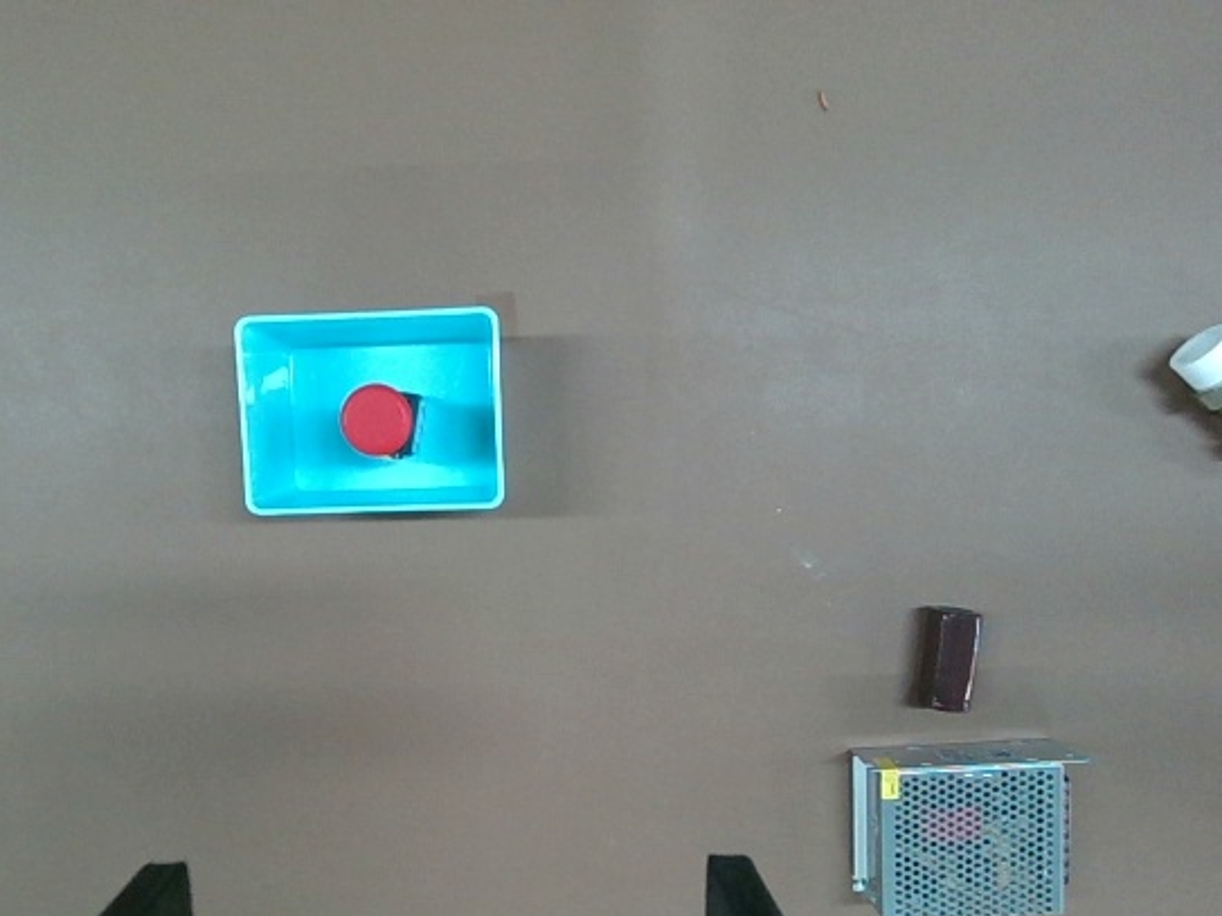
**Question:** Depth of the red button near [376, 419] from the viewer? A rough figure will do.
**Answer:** The camera is 47 centimetres from the red button near [376, 419].

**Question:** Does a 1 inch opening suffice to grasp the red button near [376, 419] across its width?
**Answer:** No

